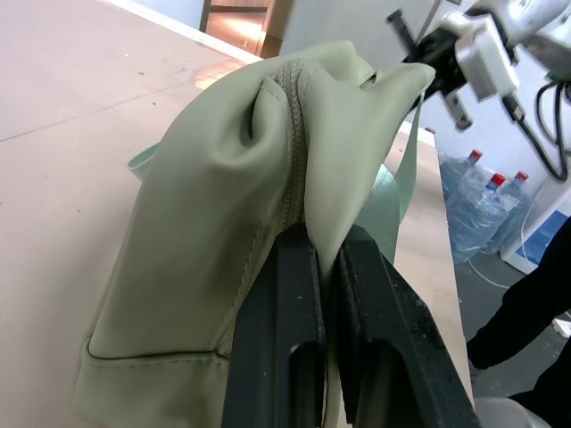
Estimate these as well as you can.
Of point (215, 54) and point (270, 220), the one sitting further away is point (215, 54).
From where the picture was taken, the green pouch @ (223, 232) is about 3.4 inches away.
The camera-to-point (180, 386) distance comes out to 3.9 inches.
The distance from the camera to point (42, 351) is 5.9 inches.
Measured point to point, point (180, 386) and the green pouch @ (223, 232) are 2.0 inches apart.
